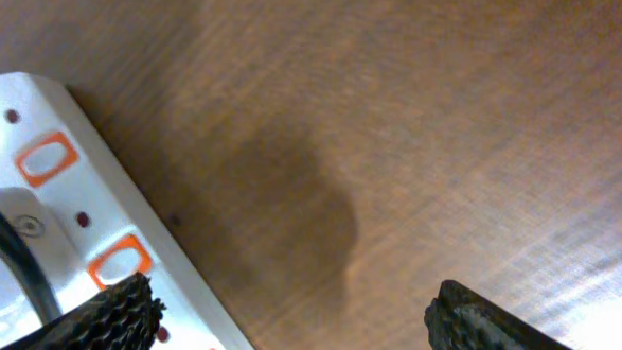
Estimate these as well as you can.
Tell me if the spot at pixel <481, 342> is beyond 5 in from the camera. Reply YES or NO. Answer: NO.
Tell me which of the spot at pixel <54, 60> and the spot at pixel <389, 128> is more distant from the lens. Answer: The spot at pixel <54, 60>.
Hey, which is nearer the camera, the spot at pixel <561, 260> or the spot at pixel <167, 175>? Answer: The spot at pixel <561, 260>.
